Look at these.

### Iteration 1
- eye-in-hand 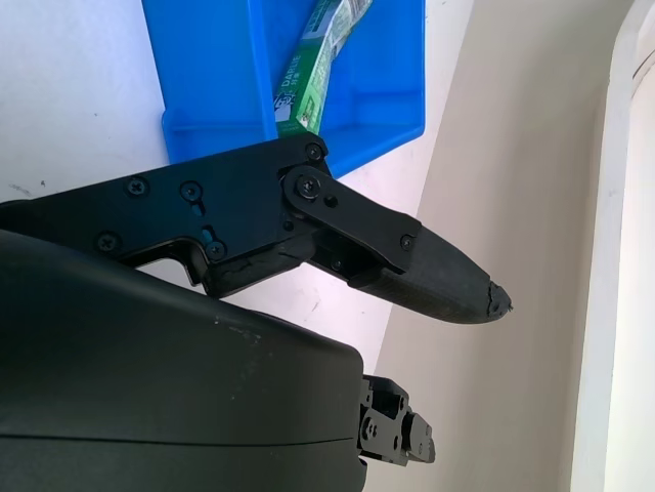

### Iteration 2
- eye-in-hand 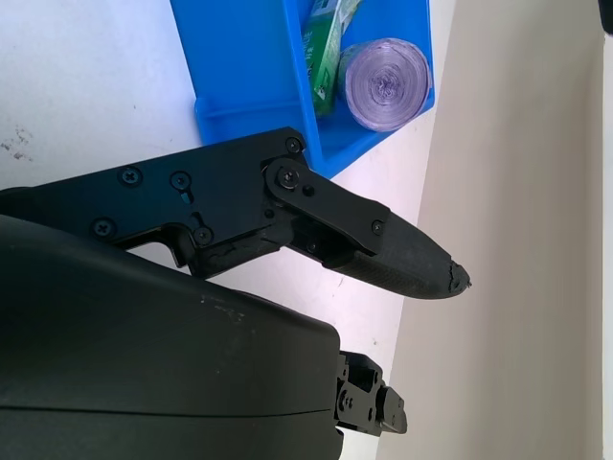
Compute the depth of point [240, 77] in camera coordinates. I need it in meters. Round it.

Depth: 0.18 meters.

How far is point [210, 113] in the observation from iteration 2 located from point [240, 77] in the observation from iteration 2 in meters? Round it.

The distance is about 0.03 meters.

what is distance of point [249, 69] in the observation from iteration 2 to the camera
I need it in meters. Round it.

I'd say 0.18 meters.

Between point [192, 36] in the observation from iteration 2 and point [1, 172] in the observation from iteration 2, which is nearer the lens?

Point [1, 172] in the observation from iteration 2 is the nearer one.

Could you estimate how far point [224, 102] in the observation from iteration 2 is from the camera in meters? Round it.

I'd estimate 0.19 meters.

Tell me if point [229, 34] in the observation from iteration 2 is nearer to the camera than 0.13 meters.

Nope

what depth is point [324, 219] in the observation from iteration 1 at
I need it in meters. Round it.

I'd say 0.08 meters.

